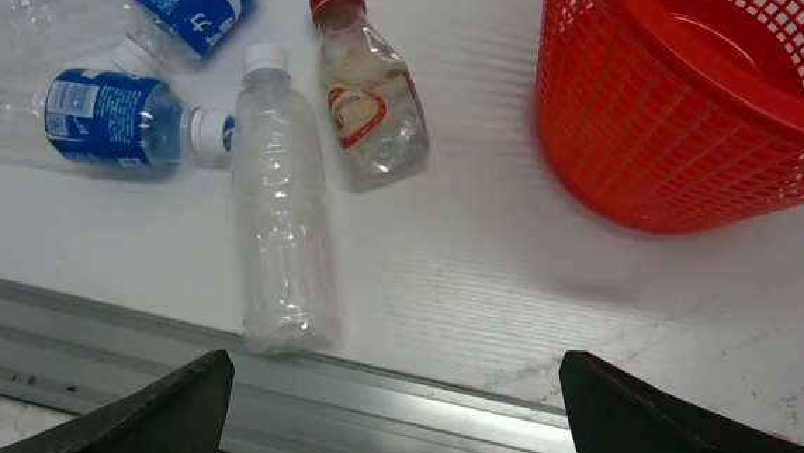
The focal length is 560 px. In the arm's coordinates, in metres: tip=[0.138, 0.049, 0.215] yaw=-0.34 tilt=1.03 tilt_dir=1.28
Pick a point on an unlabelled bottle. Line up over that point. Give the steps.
Unlabelled bottle: at (291, 314)
Where the gripper would land: (425, 373)
Error right in the image ~ -0.082 m
Error up in the image ~ 0.037 m
Image right, in the arm's axes = (cos(yaw), sin(yaw)) = (cos(-0.34), sin(-0.34)) = (0.943, -0.333)
Image up, in the arm's axes = (-sin(yaw), cos(yaw)) = (0.333, 0.943)
Move = error right * image right + error up * image up = -0.082 * (0.943, -0.333) + 0.037 * (0.333, 0.943) = (-0.065, 0.062) m
Target = tip + move = (0.138, 0.049) + (-0.065, 0.062) = (0.073, 0.111) m
Distance to move = sqrt((-0.065)**2 + 0.062**2) = 0.090 m
Lined up before moving (within 0.02 m)? 0.090 >= 0.02, so no
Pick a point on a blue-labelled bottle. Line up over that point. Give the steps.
Blue-labelled bottle: at (99, 117)
Where the gripper would land: (425, 373)
Error right in the image ~ -0.206 m
Error up in the image ~ 0.165 m
Image right, in the arm's axes = (cos(yaw), sin(yaw)) = (cos(-0.34), sin(-0.34)) = (0.943, -0.333)
Image up, in the arm's axes = (-sin(yaw), cos(yaw)) = (0.333, 0.943)
Move = error right * image right + error up * image up = -0.206 * (0.943, -0.333) + 0.165 * (0.333, 0.943) = (-0.139, 0.224) m
Target = tip + move = (0.138, 0.049) + (-0.139, 0.224) = (-0.001, 0.273) m
Distance to move = sqrt((-0.139)**2 + 0.224**2) = 0.264 m
Lined up before moving (within 0.02 m)? 0.264 >= 0.02, so no
